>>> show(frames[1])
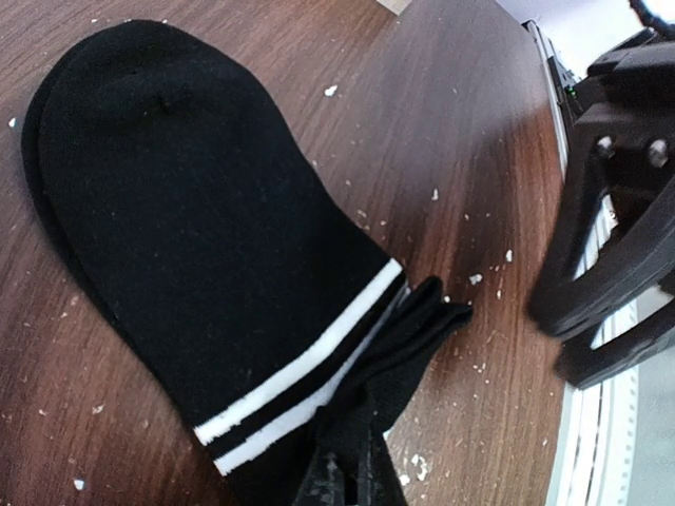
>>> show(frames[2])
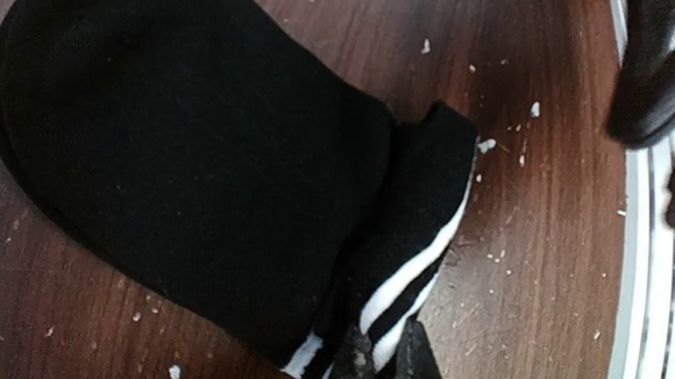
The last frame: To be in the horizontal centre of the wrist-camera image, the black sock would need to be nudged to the right.
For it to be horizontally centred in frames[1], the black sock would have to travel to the right.
